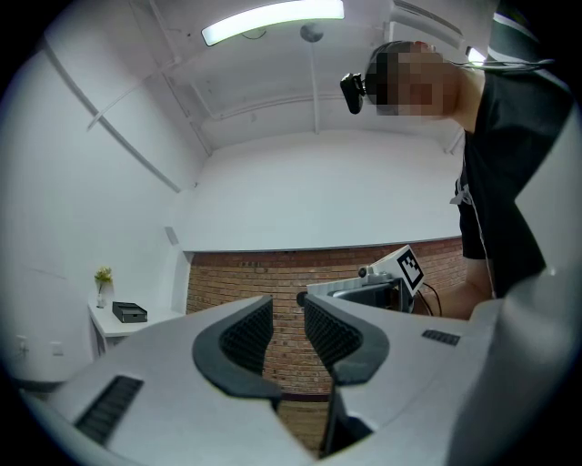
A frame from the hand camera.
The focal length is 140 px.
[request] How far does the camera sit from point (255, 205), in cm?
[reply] 130.7 cm.
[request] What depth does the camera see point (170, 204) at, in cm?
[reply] 126.7 cm.
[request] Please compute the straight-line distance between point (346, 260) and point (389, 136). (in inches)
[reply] 72.0 in.
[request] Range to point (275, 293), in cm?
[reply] 112.3 cm.
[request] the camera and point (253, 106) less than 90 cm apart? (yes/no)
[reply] No.
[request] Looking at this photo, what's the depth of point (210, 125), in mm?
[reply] 1452 mm.
